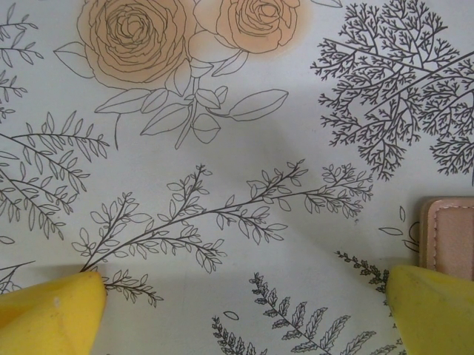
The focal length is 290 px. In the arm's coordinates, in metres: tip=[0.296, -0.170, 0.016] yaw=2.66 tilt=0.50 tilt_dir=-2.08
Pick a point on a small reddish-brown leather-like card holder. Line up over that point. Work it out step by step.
Small reddish-brown leather-like card holder: pixel (446, 236)
Where the gripper would land: (245, 282)
Offset right in the picture ≈ 0.065 m
Offset up in the picture ≈ 0.015 m
Picture right, in the arm's axes = (cos(yaw), sin(yaw)) = (cos(2.66), sin(2.66)) = (-0.886, 0.463)
Picture up, in the arm's axes = (-sin(yaw), cos(yaw)) = (-0.463, -0.886)
Move = offset right · picture right + offset up · picture up = 0.065 · (-0.886, 0.463) + 0.015 · (-0.463, -0.886) = (-0.065, 0.017) m
Goal = tip + move = (0.296, -0.170) + (-0.065, 0.017) = (0.231, -0.153) m
Length of the move = √((-0.065)² + 0.017²) = 0.067 m
Lined up already (within 0.02 m)? 0.067 ≥ 0.02, so no
